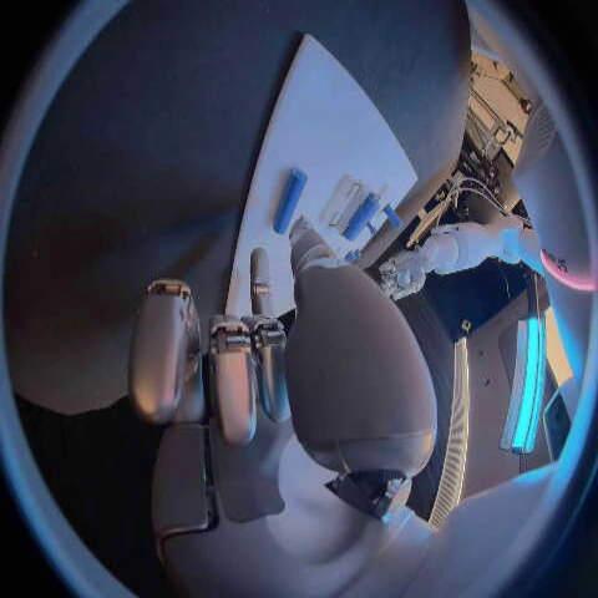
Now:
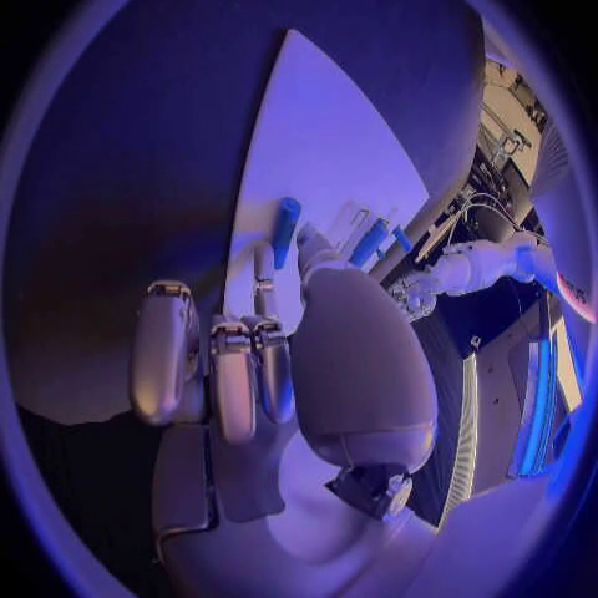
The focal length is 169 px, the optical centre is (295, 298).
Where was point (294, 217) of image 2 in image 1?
[301, 184]
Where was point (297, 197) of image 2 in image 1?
[304, 169]
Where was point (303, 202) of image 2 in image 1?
[308, 174]
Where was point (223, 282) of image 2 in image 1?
[235, 244]
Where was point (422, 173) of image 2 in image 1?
[411, 156]
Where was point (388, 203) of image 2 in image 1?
[379, 182]
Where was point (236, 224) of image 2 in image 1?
[252, 189]
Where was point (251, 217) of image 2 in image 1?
[265, 184]
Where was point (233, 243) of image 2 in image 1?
[248, 206]
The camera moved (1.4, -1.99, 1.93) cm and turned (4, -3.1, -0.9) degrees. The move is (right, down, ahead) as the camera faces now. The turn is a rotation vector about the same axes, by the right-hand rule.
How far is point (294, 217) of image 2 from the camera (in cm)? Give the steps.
Match in image 1: (301, 184)
Lens distortion: too large to triangulate
Estimated depth ≈ 10.6 cm
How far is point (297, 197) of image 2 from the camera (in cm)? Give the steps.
Match in image 1: (304, 169)
Lens distortion: too large to triangulate
Estimated depth ≈ 11.4 cm
